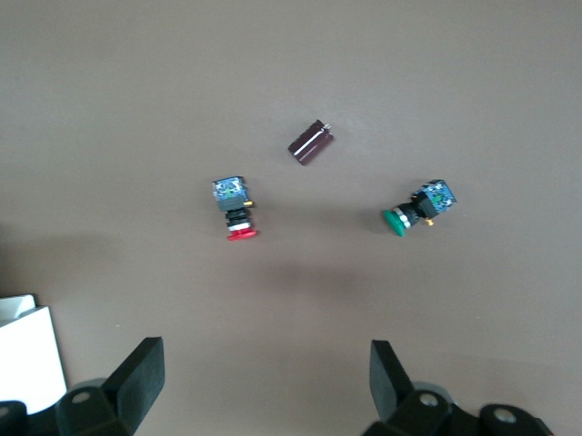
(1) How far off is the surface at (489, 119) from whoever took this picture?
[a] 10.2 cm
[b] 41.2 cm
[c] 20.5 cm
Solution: [b] 41.2 cm
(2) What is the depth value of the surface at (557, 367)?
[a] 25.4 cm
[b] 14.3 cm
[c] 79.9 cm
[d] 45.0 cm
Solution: [d] 45.0 cm
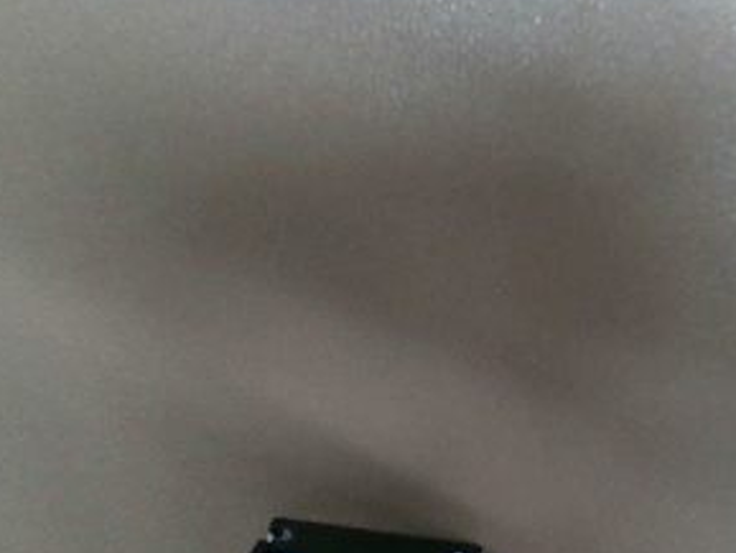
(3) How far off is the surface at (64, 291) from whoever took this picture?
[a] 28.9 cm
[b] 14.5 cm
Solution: [b] 14.5 cm
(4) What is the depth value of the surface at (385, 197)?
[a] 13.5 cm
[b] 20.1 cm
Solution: [a] 13.5 cm
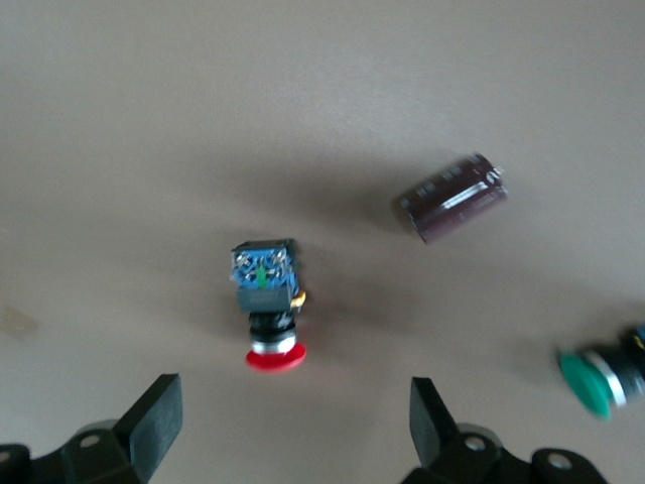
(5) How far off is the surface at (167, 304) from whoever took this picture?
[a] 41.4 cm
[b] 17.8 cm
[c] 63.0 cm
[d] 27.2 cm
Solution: [d] 27.2 cm
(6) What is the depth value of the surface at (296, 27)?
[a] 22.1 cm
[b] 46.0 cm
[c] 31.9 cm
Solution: [a] 22.1 cm
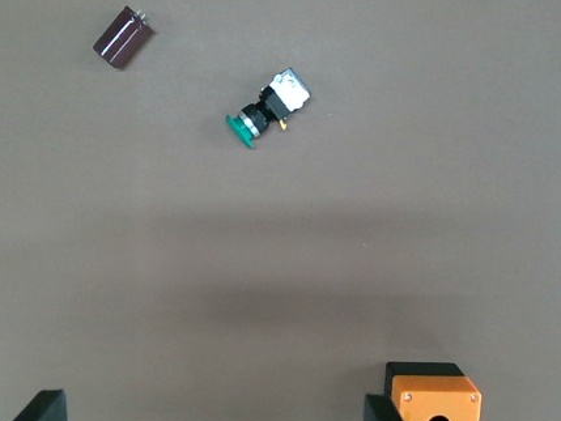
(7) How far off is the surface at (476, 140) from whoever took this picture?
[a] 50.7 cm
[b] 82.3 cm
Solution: [a] 50.7 cm
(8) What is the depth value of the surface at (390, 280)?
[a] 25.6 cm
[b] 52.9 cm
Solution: [b] 52.9 cm
